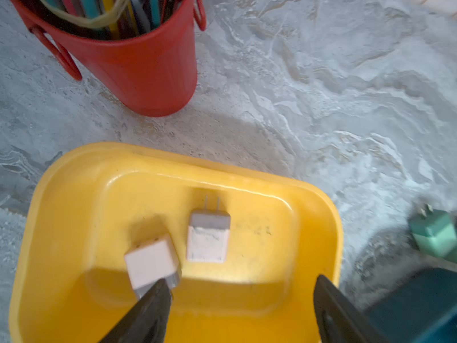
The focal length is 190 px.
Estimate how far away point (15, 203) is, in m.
0.182
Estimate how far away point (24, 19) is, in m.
0.091
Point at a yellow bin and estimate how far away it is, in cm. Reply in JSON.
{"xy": [70, 190], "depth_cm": 15.6}
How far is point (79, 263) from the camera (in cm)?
18.1
